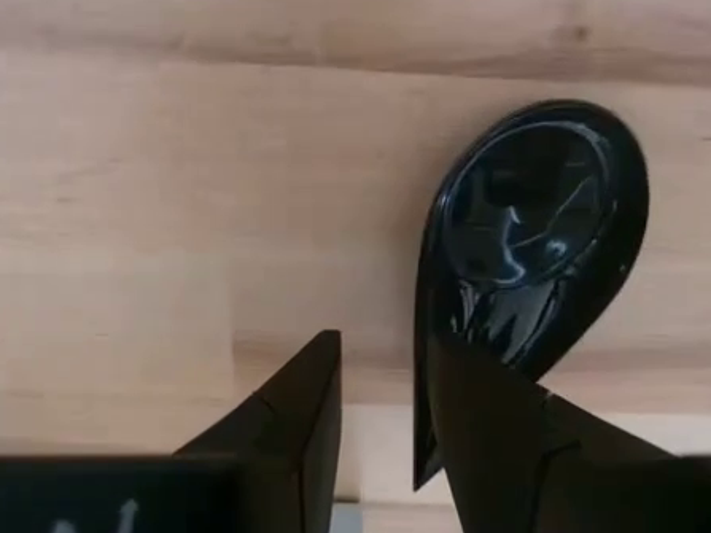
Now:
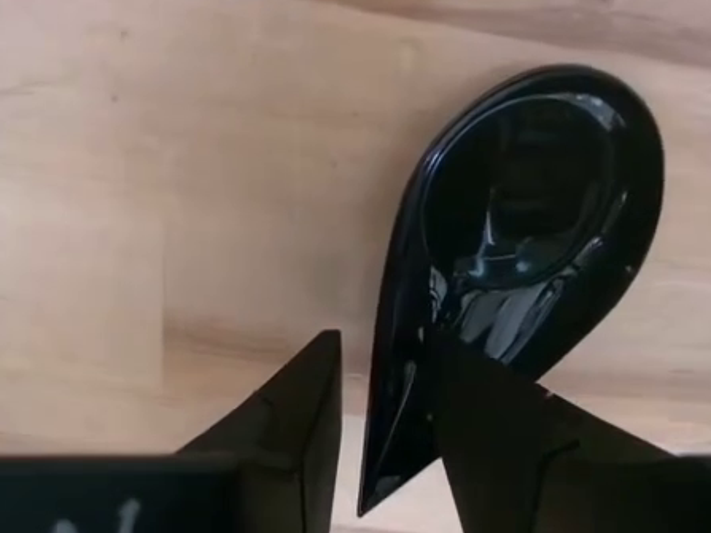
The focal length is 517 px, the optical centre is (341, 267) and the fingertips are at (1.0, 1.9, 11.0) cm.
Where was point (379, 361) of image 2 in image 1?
[418, 356]
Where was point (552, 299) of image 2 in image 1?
[560, 295]
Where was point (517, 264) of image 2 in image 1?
[529, 266]
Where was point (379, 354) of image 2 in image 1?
[418, 349]
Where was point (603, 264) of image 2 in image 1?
[600, 263]
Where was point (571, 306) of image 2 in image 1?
[575, 301]
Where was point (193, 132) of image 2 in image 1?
[244, 186]
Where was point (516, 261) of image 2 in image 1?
[528, 264]
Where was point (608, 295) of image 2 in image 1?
[607, 289]
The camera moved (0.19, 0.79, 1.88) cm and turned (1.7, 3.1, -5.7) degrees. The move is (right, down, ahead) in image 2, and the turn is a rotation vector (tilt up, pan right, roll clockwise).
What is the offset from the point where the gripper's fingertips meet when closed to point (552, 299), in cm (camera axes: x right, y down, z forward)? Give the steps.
Match in image 1: (560, 295)
Lens distortion: small
Corrected for the turn = (560, 295) rotated by (-1.7, -3.1, 5.7) degrees = (524, 330)
Disparity in y = 330 − 299 = 31 px
Pixels from centre = 330 − 267 = 63 px
Depth = (focal length × move down − pixels from centre × move ahead) / disparity = (517 × 0.79 − 63 × 1.88) / 31 = (408.43 − 118.44) / 31 = 289.99 / 31 = 9.4 cm
Right of the camera = (x − centre x) × depth / focal length = (552 − 341) × 9.4 / 517 = 3.8 cm
Down from the camera = (y − centre y) × depth / focal length = (299 − 267) × 9.4 / 517 = 0.6 cm
From the fingertips = (right, down, depth) − fingertips = (3.8, 0.6, 9.4) − (1.0, 1.9, 11.0) = (2.8, -1.3, -1.6) cm
Would closing now pinch that exact spot? maybe
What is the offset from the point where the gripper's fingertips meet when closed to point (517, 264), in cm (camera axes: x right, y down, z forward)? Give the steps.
Match in image 1: (529, 266)
Lens distortion: small
Corrected for the turn = (529, 266) rotated by (-1.7, -3.1, 5.7) degrees = (497, 298)
Disparity in y = 298 − 264 = 34 px
Pixels from centre = 298 − 267 = 31 px
Depth = (focal length × move down − pixels from centre × move ahead) / disparity = (517 × 0.79 − 31 × 1.88) / 34 = (408.43 − 58.28) / 34 = 350.15 / 34 = 10.3 cm
Right of the camera = (x − centre x) × depth / focal length = (517 − 341) × 10.3 / 517 = 3.5 cm
Down from the camera = (y − centre y) × depth / focal length = (264 − 267) × 10.3 / 517 = -0.1 cm
From the fingertips = (right, down, depth) − fingertips = (3.5, -0.1, 10.3) − (1.0, 1.9, 11.0) = (2.5, -2.0, -0.7) cm
Would closing now pinch that exact spot? no
